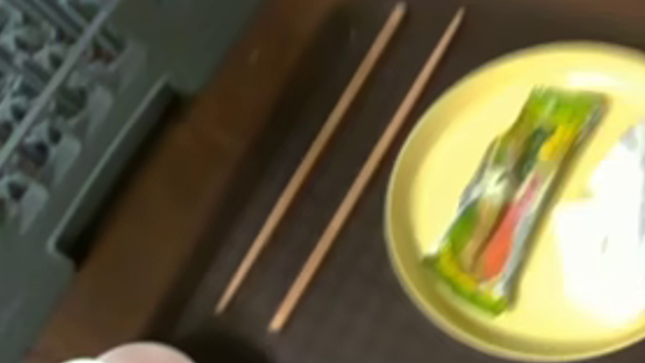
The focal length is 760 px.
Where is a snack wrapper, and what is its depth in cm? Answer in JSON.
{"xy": [476, 259], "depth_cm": 41.9}
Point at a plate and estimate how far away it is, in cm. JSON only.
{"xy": [543, 329], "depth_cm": 40.0}
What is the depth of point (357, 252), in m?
0.465
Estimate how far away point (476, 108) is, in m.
0.458
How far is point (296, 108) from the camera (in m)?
0.526
